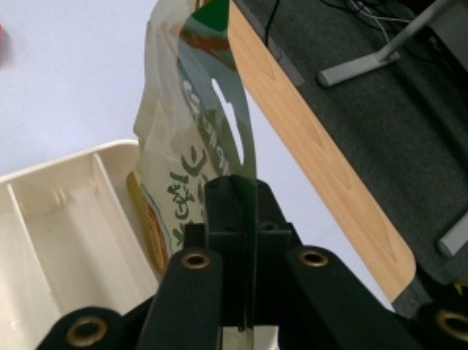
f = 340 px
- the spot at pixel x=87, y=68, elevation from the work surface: 0.00 m.
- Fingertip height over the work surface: 0.16 m.
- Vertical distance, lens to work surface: 0.25 m.
